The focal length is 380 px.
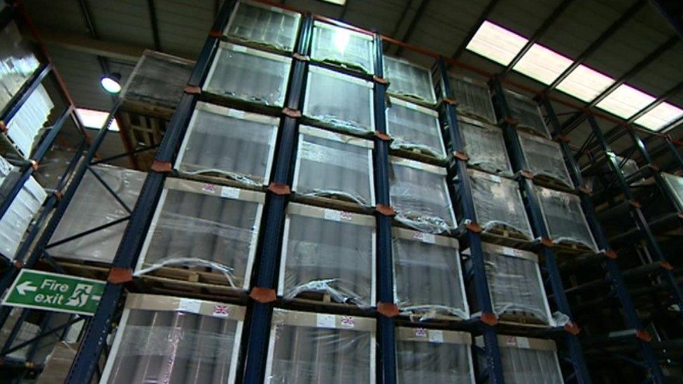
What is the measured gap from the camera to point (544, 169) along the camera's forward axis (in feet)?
22.8

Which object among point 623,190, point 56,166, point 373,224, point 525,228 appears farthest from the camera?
point 56,166

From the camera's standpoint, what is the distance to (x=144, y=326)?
11.2 ft

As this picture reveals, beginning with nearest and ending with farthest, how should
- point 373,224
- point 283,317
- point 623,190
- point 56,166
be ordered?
point 283,317 < point 373,224 < point 623,190 < point 56,166

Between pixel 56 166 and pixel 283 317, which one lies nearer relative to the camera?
pixel 283 317

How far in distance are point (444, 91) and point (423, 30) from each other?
2.54m

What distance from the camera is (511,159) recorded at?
7.08 m

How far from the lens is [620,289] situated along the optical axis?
6.07 metres

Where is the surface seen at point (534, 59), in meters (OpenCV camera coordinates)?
(4.75, -3.27, 9.34)

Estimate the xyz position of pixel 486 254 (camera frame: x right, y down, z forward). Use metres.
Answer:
(2.06, 0.89, 5.39)

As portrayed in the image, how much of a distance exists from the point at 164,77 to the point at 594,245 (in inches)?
299

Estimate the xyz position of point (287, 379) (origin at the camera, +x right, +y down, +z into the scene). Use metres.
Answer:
(-0.50, 1.75, 3.53)

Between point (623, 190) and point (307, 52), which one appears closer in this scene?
point (307, 52)

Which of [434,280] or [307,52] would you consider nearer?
[434,280]

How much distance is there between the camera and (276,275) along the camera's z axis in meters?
4.16

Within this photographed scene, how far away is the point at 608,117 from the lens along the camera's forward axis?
9.26 m

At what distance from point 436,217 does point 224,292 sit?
303cm

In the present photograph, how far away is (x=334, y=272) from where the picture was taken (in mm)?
4250

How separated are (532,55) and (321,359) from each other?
29.2 feet

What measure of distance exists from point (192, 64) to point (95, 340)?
4.75 metres

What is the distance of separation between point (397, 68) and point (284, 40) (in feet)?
7.42

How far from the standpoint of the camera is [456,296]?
4785 millimetres

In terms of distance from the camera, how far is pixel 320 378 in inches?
143
